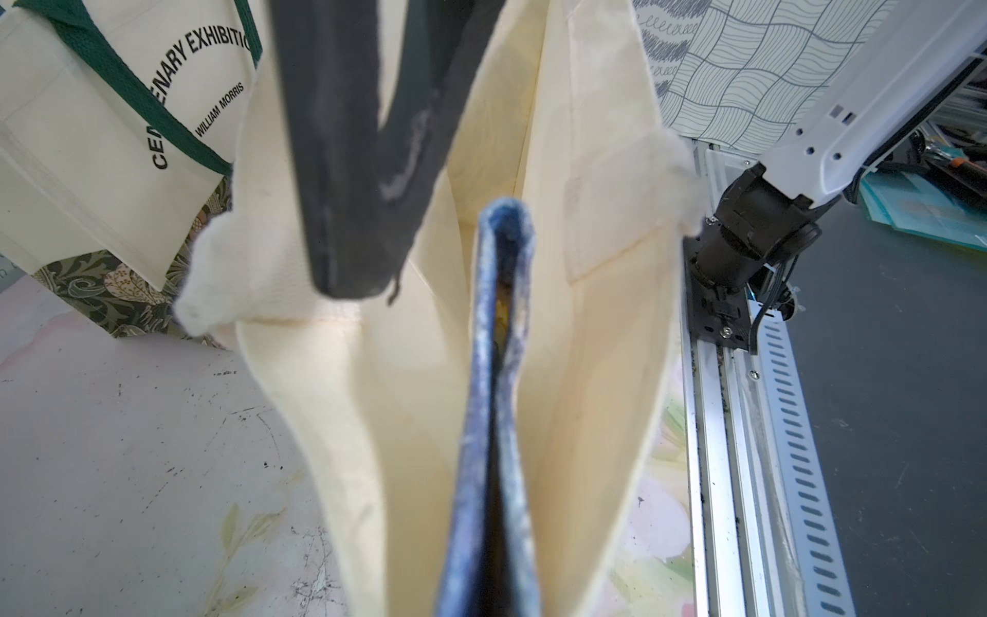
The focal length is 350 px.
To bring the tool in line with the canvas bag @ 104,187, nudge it left.
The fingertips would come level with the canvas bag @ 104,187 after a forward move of 170 mm.
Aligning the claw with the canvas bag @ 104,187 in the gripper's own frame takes 249 mm to the left and 47 mm up.
